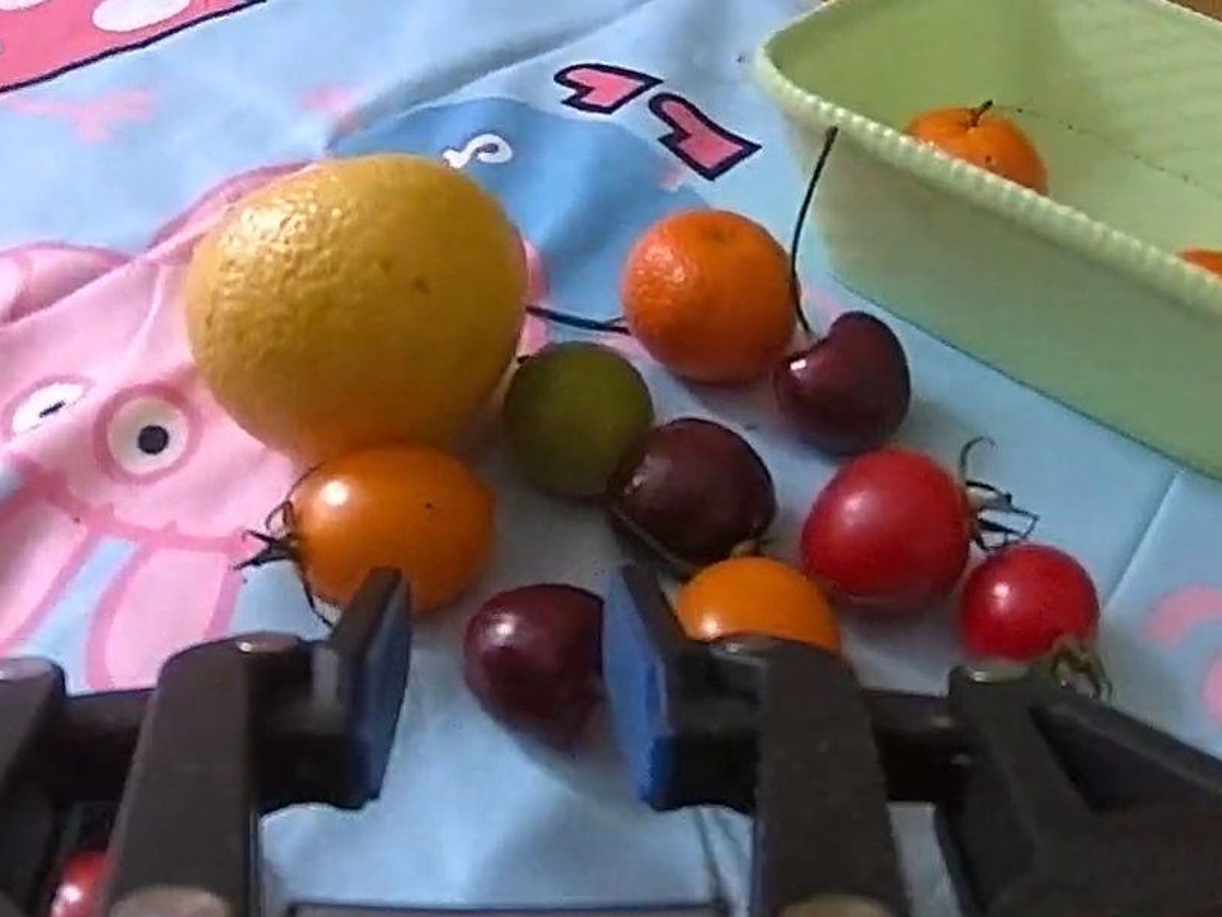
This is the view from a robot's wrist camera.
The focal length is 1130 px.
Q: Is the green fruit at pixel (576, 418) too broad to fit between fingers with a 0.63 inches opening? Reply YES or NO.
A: YES.
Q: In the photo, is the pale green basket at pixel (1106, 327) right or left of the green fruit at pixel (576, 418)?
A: Right.
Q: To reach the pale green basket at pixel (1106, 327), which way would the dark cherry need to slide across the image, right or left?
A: Right.
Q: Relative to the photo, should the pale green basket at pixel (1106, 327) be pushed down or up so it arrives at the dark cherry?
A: Down.
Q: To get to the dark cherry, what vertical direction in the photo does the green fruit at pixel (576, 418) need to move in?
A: Down.
